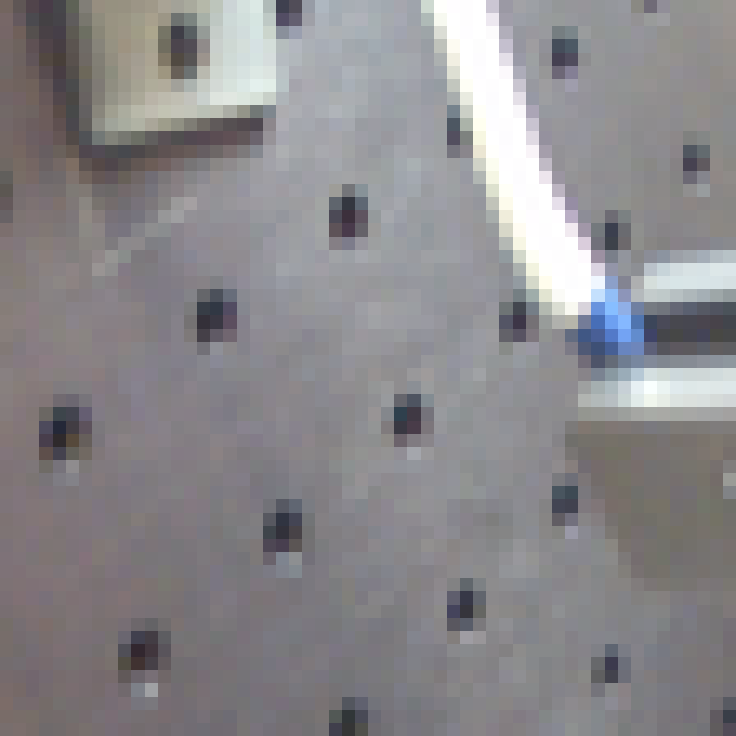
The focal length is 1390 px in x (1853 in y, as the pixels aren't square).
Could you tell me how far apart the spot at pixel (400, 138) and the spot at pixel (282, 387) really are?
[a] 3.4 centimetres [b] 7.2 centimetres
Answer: [a] 3.4 centimetres
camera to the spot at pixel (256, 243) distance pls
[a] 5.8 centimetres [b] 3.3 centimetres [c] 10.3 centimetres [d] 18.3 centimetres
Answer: [d] 18.3 centimetres
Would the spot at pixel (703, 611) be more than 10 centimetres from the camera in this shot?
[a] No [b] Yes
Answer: [b] Yes
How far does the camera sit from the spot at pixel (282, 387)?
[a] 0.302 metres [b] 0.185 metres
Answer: [b] 0.185 metres
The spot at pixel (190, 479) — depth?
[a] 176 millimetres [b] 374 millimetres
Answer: [a] 176 millimetres
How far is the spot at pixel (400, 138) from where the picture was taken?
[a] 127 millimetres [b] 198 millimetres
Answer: [b] 198 millimetres
